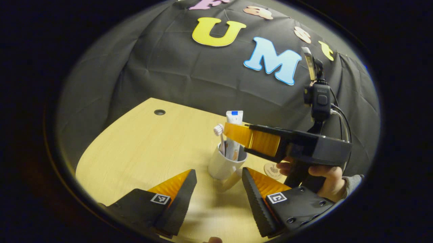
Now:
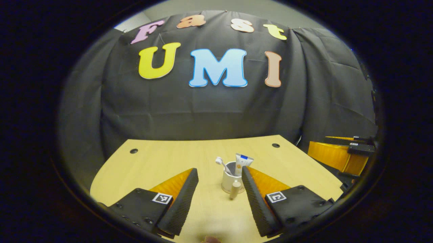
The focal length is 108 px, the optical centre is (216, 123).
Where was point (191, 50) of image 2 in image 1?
[255, 36]
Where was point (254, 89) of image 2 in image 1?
[297, 90]
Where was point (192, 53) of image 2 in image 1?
[255, 38]
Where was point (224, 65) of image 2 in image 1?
[281, 60]
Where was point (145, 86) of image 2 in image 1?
[195, 49]
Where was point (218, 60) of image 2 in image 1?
[277, 54]
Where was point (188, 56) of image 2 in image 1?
[250, 39]
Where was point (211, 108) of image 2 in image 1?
[256, 93]
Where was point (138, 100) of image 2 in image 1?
[181, 61]
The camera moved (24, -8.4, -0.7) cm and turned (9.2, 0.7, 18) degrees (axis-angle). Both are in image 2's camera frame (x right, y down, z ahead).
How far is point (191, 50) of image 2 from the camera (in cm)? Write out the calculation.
Same point in image 1: (255, 36)
Lens distortion: too large to triangulate
Depth by eye: about 60.3 cm
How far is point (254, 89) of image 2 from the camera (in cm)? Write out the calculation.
Same point in image 1: (297, 90)
Lens distortion: too large to triangulate
Depth by eye: about 73.4 cm
